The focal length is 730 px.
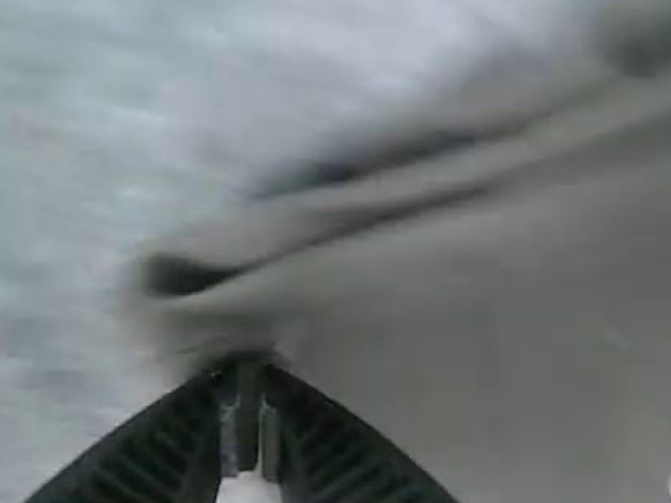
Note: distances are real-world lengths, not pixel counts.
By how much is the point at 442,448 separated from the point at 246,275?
0.191 ft

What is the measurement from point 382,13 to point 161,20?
0.120 ft

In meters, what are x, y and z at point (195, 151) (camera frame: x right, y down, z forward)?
(-0.026, -0.018, 0.133)

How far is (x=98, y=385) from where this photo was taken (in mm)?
161

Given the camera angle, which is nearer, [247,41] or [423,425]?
[247,41]

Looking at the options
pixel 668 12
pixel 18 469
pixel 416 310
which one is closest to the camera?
pixel 668 12

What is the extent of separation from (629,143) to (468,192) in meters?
0.03

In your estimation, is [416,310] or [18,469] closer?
[416,310]

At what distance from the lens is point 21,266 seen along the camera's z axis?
14.6 cm

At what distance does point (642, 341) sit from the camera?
0.469 feet

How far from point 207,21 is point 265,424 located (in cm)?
6.9

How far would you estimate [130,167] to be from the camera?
0.442 ft

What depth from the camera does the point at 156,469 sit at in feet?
0.33

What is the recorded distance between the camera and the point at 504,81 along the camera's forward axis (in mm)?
127

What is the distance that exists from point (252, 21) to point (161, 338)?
2.64 inches

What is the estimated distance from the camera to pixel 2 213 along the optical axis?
0.458 feet

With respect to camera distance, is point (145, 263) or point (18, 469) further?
point (18, 469)

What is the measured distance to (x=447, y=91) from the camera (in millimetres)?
127

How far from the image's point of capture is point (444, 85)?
127mm

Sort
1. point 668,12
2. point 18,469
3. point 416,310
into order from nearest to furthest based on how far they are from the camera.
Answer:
point 668,12 < point 416,310 < point 18,469

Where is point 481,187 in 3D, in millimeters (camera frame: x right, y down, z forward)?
(25, -11, 129)

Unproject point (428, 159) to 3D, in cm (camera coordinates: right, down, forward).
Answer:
(1.6, -1.6, 13.0)

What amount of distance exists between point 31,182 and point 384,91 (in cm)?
6.8
